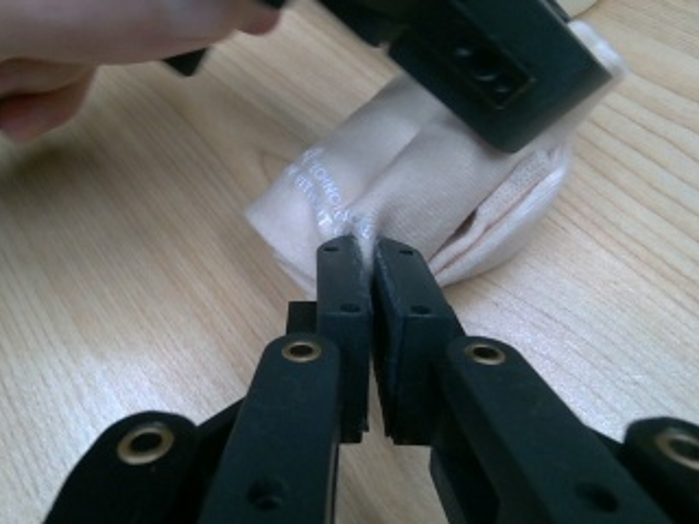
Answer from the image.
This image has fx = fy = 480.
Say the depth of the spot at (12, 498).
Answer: 0.101 meters.
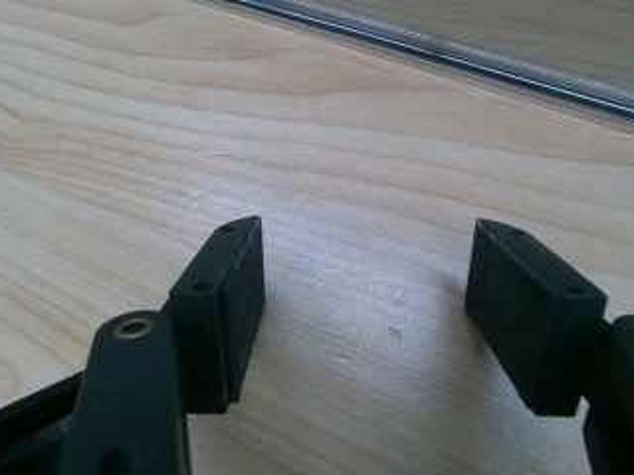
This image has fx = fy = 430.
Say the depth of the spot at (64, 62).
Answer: 0.154 meters.
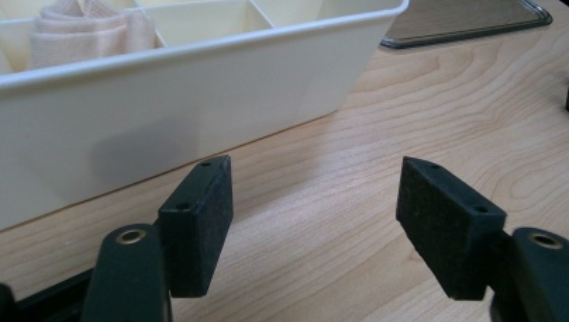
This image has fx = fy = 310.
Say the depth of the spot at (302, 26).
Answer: 0.114 meters.
